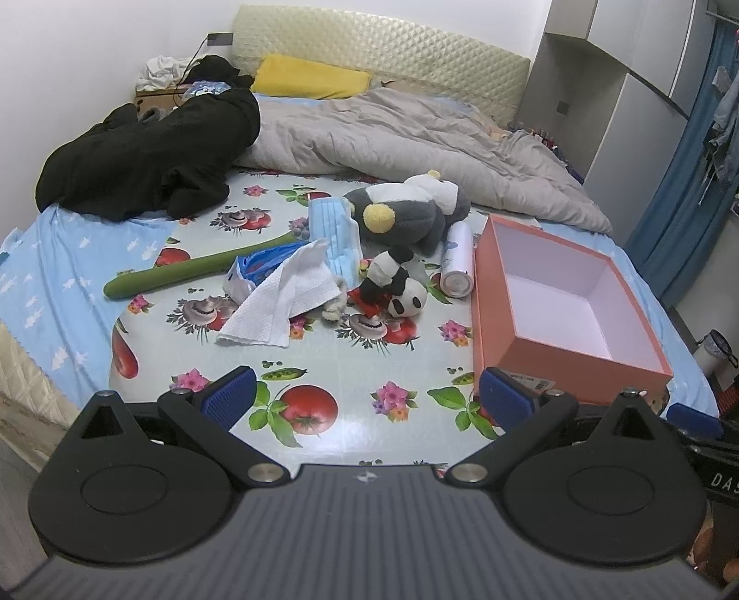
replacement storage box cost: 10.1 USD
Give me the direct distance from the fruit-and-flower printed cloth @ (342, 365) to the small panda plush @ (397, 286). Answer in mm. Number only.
151
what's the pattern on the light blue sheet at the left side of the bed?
It has small white stars scattered over it.
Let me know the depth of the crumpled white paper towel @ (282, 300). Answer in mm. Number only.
489
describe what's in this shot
A gripper faces a bed with a printed cover holding plush toys, a face mask, a white cloth, a long green object and an open pink box, with bedding and a black garment behind.
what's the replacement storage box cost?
10.1 USD
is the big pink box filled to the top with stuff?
No, it looks empty.
